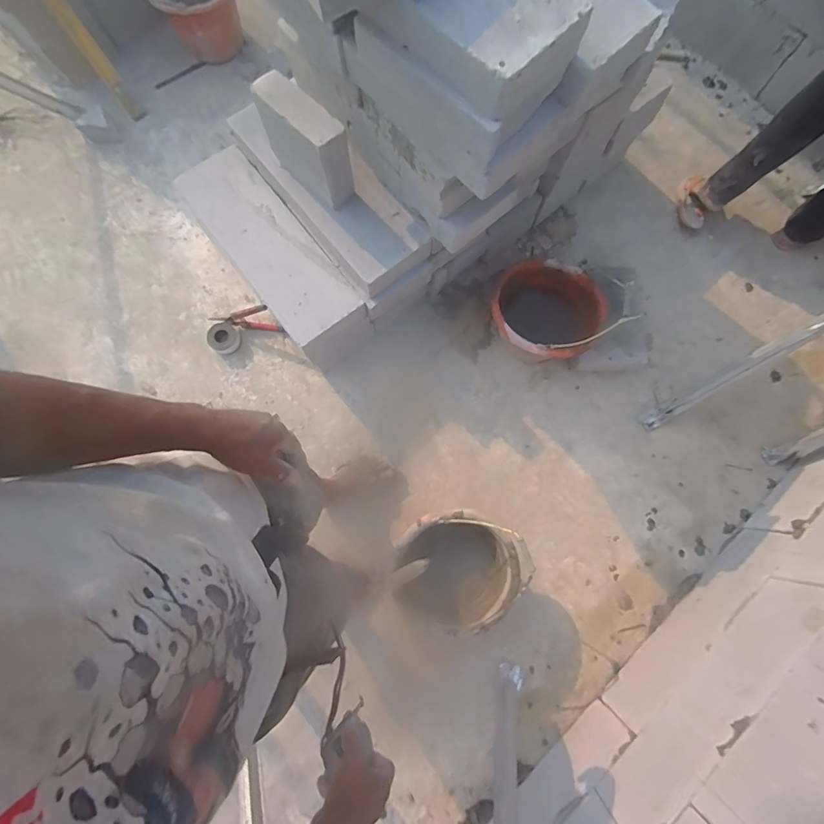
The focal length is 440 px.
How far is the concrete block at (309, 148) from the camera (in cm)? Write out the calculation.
Edge pixels: (251, 86), (354, 190)
True size ≈ 33.4 cm
Size in pixels = √((354 − 251)² + (190 − 86)²) = 146 px
Depth = focal length × true size / size in pixels = 440 × 33.4 / 146 = 100.7 cm
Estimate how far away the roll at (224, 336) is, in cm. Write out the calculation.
Edge pixels: (206, 339), (242, 339)
True size ≈ 10.6 cm
Size in pixels = 242 − 206 = 36 px
Depth = focal length × true size / size in pixels = 440 × 10.6 / 36 = 129.6 cm
